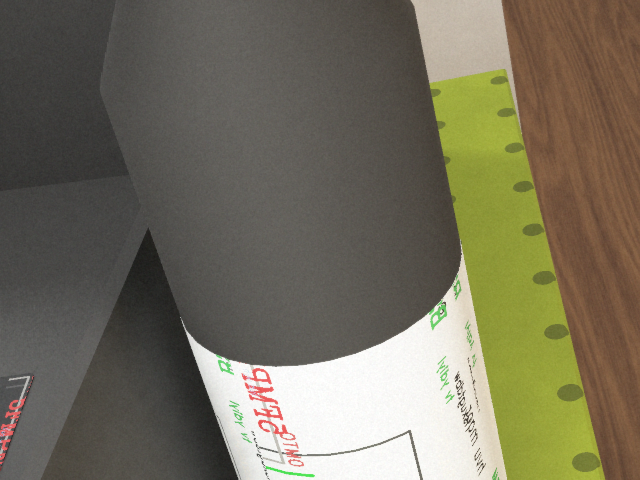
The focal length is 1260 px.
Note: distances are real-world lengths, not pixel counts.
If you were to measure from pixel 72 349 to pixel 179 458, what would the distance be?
10.08 inches

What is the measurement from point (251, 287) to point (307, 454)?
62mm

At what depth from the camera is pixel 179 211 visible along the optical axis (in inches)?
12.99

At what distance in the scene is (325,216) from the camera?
32.3 cm

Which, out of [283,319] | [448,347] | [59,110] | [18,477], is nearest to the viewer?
[283,319]

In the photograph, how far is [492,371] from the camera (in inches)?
22.24

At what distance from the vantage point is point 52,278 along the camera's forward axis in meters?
0.707

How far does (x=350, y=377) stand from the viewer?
351mm

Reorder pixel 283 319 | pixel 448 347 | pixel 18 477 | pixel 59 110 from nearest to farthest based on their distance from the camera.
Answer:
pixel 283 319 < pixel 448 347 < pixel 18 477 < pixel 59 110

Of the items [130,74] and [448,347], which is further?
[448,347]

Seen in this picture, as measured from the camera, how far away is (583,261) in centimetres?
182.4

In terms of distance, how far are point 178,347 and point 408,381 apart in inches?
3.55

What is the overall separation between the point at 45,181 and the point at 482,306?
1.070ft

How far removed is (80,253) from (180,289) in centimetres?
38.0

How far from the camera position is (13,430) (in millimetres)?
600

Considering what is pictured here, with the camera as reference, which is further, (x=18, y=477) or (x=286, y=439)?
(x=18, y=477)

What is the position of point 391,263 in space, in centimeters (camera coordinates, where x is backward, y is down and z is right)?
(-33.9, 0.6, 1.9)

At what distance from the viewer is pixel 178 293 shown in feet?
1.180

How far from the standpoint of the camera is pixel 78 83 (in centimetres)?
75.5

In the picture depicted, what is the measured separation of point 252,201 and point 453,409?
0.332 ft

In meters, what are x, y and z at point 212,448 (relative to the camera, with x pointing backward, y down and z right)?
(-0.436, 0.072, -0.037)

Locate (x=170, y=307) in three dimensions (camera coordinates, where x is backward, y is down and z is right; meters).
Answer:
(-0.411, 0.022, -0.049)
